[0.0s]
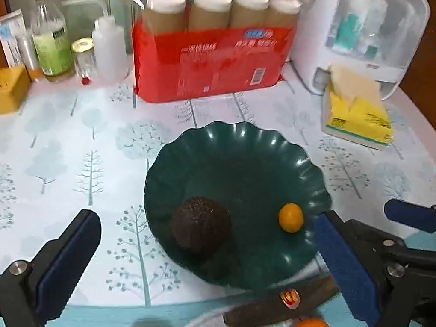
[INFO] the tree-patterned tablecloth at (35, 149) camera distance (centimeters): 36.2
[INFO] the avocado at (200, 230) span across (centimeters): 6.2
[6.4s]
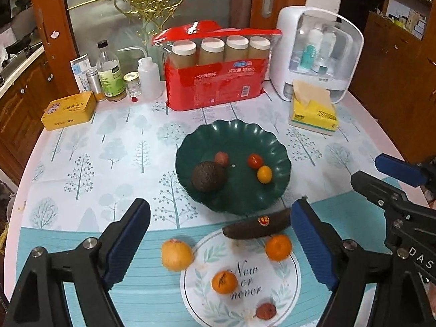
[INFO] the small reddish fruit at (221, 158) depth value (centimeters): 41.0
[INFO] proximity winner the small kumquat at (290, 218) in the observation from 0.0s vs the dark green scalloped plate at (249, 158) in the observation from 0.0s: small kumquat
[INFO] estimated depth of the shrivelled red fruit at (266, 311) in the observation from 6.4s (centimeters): 22.9
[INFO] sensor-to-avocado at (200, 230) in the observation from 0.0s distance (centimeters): 24.9
